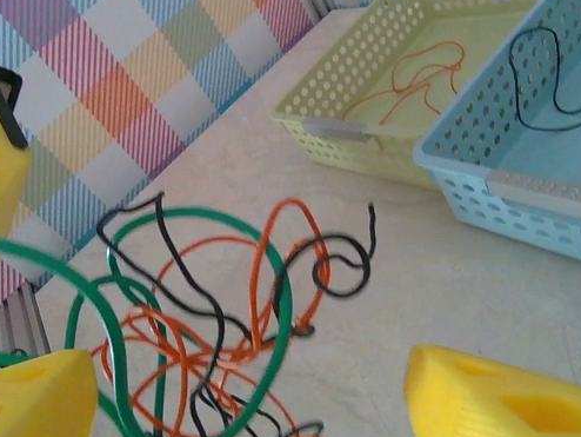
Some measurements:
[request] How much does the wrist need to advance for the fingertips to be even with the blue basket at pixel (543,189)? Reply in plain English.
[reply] Counting only the direction the gripper points, the blue basket at pixel (543,189) is ahead of the jaw tips by 6.5 inches.
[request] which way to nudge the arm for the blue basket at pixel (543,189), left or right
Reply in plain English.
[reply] Compared with the jaws, the blue basket at pixel (543,189) is off to the right.
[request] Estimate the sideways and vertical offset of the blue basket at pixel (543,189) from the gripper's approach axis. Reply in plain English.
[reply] To line the gripper up with the blue basket at pixel (543,189) in its own frame, it should move 6.6 inches right and 1.5 inches down.
